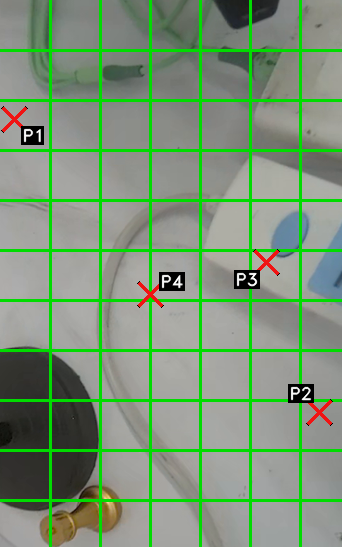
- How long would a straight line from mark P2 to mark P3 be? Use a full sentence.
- The 3D distance between mark P2 and mark P3 comes to 7.8 centimetres.
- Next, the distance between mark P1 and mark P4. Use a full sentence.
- The distance from mark P1 to mark P4 is 15.8 centimetres.
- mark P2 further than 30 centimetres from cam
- no
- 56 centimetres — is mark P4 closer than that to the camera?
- yes
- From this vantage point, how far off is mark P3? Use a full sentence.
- From the viewpoint of this photo, mark P3 is 21.8 centimetres away.
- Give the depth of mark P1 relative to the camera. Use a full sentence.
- Mark P1 is at a depth of 34.2 centimetres.
